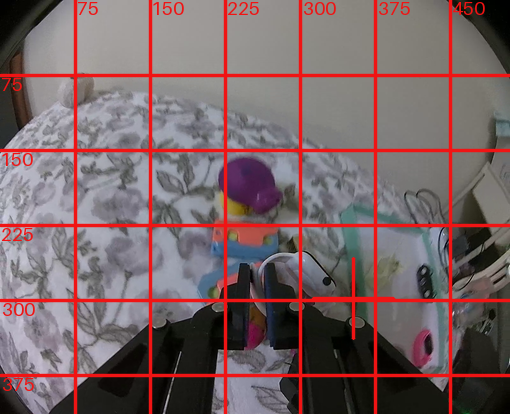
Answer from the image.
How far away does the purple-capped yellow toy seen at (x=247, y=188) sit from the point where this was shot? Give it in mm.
192 millimeters
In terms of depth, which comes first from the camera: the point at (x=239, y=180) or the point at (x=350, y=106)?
the point at (x=239, y=180)
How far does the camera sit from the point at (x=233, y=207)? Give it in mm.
226 millimeters
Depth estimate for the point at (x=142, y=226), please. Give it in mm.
196 millimeters
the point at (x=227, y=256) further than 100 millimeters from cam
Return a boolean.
true
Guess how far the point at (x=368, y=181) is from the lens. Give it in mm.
373 millimeters
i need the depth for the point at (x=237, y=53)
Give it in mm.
300 millimeters
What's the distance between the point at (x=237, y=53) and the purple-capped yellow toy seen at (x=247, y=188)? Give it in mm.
337 millimeters
